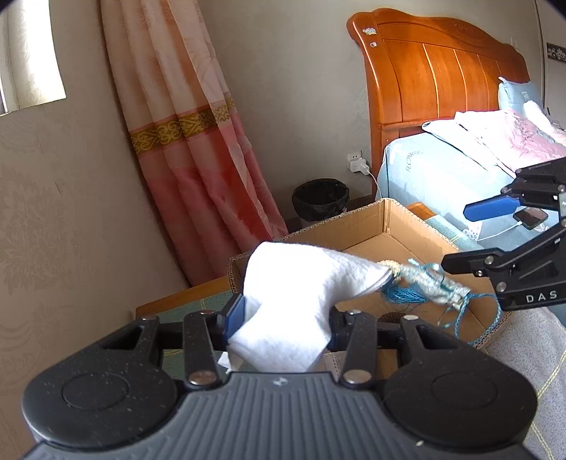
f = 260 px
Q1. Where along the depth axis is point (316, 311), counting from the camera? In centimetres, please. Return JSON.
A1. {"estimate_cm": 10.8}

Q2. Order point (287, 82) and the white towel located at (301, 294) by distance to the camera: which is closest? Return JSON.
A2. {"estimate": "white towel located at (301, 294)"}

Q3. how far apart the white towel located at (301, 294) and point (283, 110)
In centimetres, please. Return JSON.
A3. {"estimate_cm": 108.0}

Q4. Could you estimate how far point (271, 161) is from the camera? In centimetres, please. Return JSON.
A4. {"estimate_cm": 113.8}

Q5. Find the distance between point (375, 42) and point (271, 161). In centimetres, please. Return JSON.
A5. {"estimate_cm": 73.0}

